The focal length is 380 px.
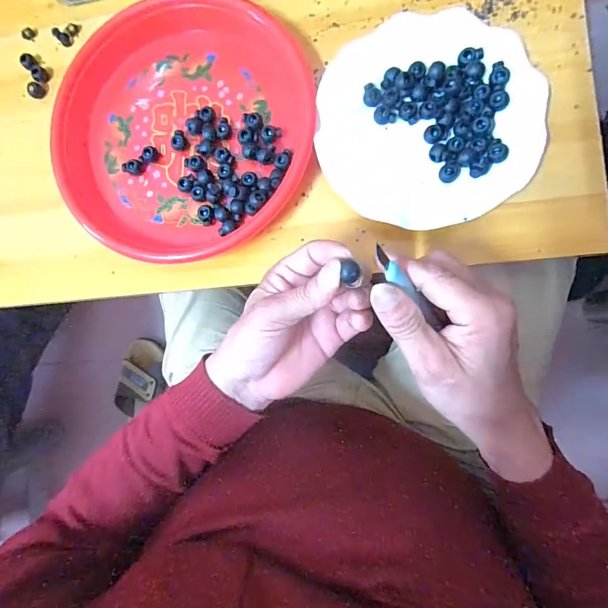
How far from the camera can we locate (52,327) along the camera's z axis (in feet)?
2.481

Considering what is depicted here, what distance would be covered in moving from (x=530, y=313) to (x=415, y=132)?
20.4 centimetres

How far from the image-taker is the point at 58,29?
38.6cm

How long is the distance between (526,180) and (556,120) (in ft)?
0.242

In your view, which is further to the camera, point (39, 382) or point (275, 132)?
point (39, 382)

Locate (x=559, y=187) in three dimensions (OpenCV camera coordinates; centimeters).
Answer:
(21.4, -9.8, 33.3)

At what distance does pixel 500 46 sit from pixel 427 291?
237mm

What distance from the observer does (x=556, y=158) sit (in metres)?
0.338

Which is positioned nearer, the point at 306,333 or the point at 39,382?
the point at 306,333

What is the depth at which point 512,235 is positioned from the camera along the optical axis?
1.119ft

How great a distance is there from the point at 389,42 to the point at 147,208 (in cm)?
26.8

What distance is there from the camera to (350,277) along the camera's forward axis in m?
0.241

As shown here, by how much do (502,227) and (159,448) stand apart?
1.139ft

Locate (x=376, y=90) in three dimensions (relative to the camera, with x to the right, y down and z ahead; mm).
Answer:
(64, -190, 342)

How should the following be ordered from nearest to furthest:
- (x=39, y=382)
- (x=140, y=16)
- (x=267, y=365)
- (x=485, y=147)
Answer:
1. (x=267, y=365)
2. (x=485, y=147)
3. (x=140, y=16)
4. (x=39, y=382)

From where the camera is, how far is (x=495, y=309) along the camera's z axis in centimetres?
22.6

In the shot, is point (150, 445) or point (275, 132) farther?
point (275, 132)

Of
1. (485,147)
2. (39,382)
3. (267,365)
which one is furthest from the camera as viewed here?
(39,382)

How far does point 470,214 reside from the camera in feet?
1.053

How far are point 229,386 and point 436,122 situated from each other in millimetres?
285

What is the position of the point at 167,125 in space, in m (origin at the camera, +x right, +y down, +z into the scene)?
(-0.138, -0.180, 0.372)

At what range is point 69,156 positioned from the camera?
1.193 feet

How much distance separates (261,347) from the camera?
262 mm
